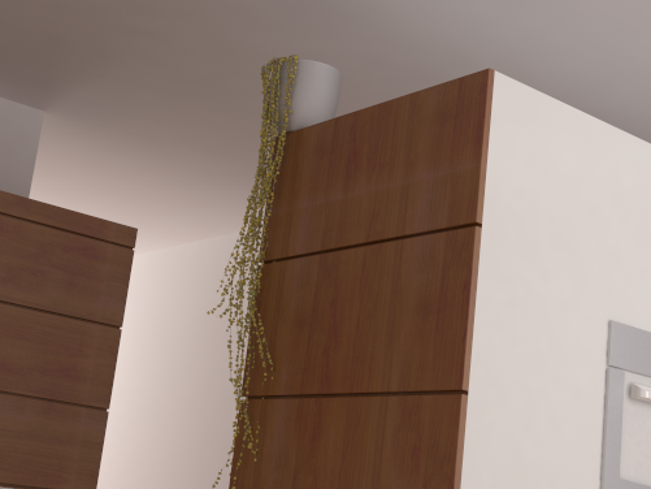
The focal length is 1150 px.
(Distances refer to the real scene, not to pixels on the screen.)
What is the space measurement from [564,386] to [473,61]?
1541 mm

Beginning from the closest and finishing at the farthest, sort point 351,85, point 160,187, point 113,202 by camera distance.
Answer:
point 351,85 < point 160,187 < point 113,202

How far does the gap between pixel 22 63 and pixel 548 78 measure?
2.05m

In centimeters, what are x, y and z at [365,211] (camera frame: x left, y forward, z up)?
(-11, 308, 9)

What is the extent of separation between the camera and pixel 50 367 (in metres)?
4.57

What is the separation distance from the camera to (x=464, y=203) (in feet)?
9.13

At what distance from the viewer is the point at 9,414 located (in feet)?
14.6

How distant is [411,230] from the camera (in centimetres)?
292

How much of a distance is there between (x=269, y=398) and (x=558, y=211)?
97 cm

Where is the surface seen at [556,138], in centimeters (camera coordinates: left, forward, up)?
(-60, 296, 27)

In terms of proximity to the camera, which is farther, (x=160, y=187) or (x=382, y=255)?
(x=160, y=187)

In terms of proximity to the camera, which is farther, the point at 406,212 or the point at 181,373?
the point at 181,373

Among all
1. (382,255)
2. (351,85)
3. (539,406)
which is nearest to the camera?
(539,406)

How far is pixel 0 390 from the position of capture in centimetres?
444

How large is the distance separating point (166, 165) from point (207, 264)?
1.43 m

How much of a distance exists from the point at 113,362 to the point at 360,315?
202 centimetres

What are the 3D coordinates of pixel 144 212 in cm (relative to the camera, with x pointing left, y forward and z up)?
(104, 664, 18)

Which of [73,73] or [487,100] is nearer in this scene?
[487,100]

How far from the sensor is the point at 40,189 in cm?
640

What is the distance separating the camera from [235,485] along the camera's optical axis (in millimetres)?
3251

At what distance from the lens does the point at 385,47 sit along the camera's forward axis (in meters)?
4.00

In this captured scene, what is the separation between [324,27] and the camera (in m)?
3.90

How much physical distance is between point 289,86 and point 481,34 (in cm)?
76
